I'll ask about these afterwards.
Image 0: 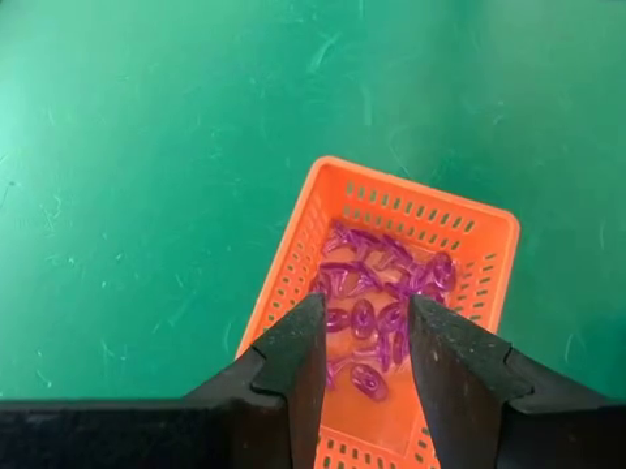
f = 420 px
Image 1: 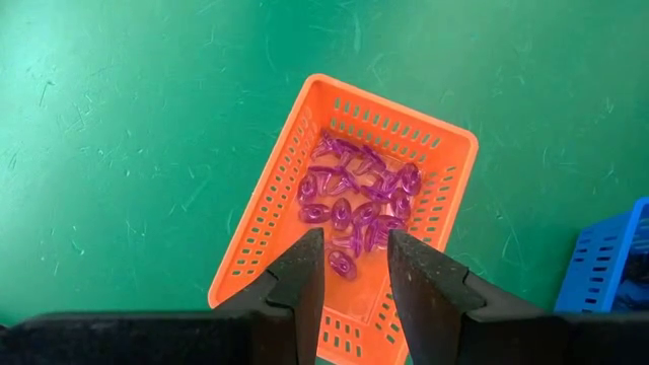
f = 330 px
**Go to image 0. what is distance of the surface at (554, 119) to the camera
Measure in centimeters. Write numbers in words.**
Twenty-nine centimetres

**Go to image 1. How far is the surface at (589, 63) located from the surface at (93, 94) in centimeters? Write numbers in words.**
Forty-one centimetres

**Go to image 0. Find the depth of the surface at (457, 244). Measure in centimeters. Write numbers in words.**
Twenty-five centimetres

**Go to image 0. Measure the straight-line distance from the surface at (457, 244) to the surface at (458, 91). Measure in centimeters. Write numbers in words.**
Twelve centimetres

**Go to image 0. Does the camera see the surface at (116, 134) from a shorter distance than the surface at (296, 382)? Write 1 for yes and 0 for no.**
0

